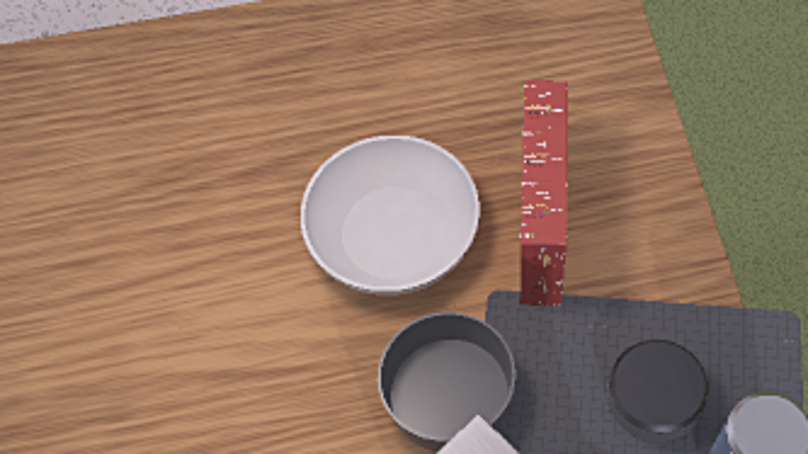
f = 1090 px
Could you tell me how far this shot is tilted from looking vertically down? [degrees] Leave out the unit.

30

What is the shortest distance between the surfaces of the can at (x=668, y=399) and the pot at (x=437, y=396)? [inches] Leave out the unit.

3.2

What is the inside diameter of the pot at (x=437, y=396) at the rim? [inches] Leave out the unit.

4.4

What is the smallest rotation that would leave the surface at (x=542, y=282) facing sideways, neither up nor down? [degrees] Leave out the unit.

0

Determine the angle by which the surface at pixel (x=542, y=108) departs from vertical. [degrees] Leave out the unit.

90

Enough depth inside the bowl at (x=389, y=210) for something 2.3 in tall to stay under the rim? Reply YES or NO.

NO

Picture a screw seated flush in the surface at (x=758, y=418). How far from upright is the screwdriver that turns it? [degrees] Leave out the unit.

0

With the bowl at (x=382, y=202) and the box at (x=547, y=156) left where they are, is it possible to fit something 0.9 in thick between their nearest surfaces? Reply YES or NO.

YES

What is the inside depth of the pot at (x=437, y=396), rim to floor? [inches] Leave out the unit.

1.8

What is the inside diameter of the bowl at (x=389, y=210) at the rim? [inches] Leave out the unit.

6.1

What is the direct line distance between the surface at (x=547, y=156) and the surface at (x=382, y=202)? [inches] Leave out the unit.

7.5

